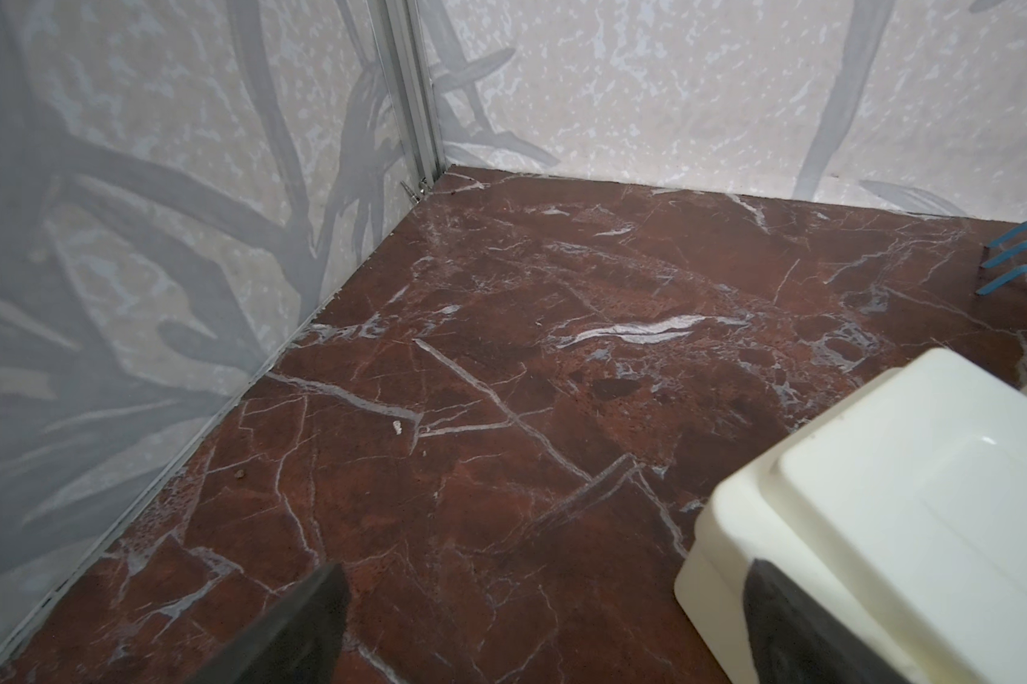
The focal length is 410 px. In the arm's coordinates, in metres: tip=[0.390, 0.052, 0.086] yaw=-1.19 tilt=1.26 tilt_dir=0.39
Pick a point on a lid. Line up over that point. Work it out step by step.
Lid: pixel (954, 500)
Spot straight below the gripper: (549, 662)
Error right in the image: about 0.098 m
Error up in the image: about 0.013 m
Image right, in the arm's axes = (cos(yaw), sin(yaw)) = (cos(-1.19), sin(-1.19)) = (0.372, -0.928)
Image up, in the arm's axes = (-sin(yaw), cos(yaw)) = (0.928, 0.372)
Move = error right * image right + error up * image up = 0.098 * (0.372, -0.928) + 0.013 * (0.928, 0.372) = (0.049, -0.086) m
New position = tip + move = (0.390, 0.052) + (0.049, -0.086) = (0.439, -0.034) m
Length of the move = sqrt(0.049^2 + (-0.086)^2) = 0.099 m
Already lined up (within 0.02 m)? 0.099 >= 0.02, so no
